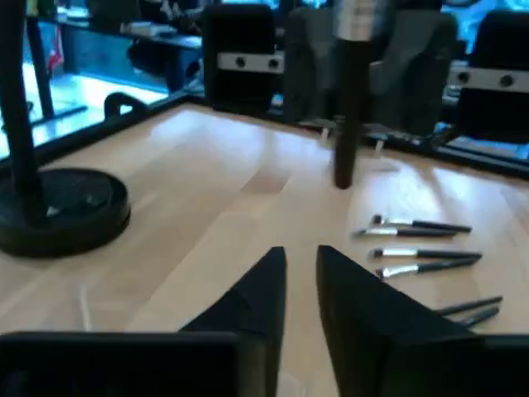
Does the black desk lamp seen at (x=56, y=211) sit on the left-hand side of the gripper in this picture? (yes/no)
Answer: Yes.
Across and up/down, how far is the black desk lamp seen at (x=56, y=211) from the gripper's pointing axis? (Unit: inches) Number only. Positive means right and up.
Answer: [-8.0, -2.4]
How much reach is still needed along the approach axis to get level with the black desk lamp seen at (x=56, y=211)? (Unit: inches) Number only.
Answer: 7.9
